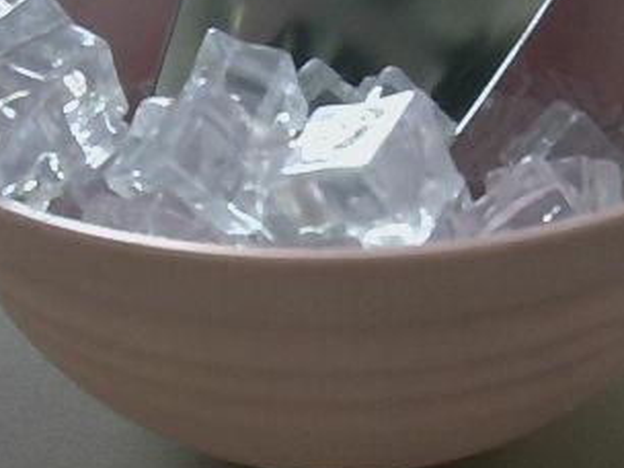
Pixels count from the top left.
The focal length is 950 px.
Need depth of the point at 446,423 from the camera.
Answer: about 17.5 cm
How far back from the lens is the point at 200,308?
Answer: about 15.1 cm
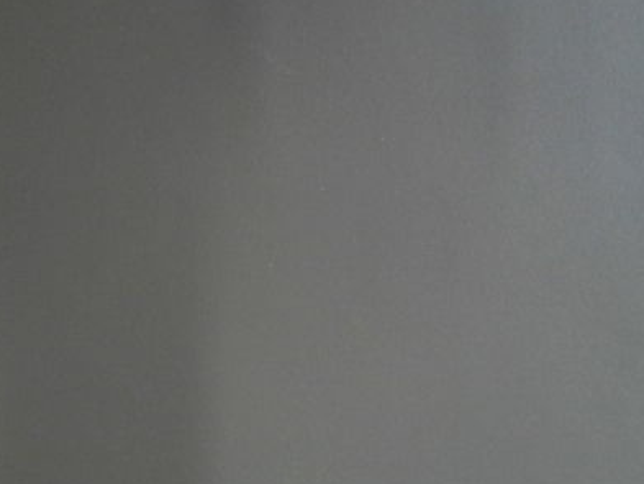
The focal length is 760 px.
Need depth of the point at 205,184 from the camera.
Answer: about 32.3 cm
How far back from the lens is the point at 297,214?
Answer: about 32.4 cm
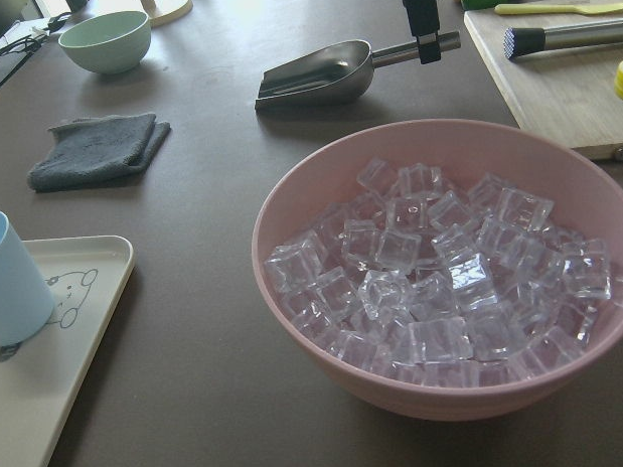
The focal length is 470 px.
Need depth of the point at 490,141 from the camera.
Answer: about 30.6 cm
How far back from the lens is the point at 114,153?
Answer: about 51.3 cm
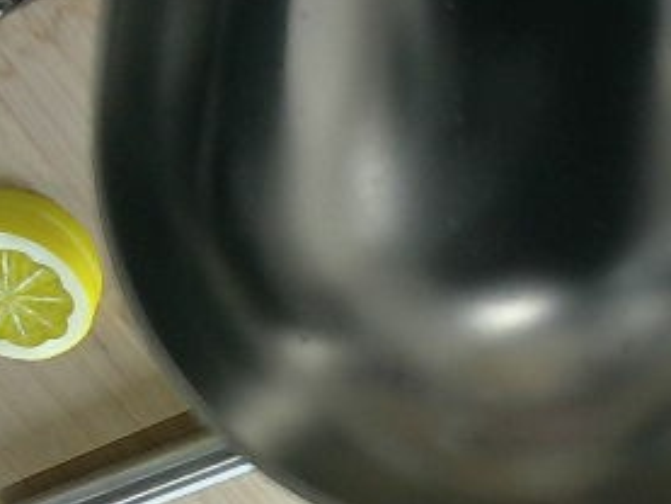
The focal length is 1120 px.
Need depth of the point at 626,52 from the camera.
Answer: about 14.8 cm
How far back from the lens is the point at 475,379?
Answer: about 14.5 cm
